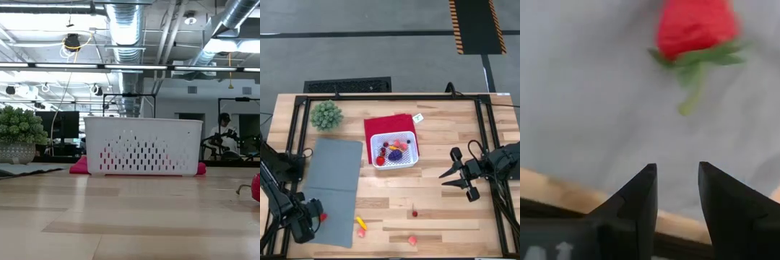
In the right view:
**Question:** Needed: the hand-frame displacement taking the fingertips to the red strawberry at x=696, y=26. Roughly is fine. Don't use digits.
**Answer:** Right: one centimetre, up: six centimetres, forward: zero centimetres.

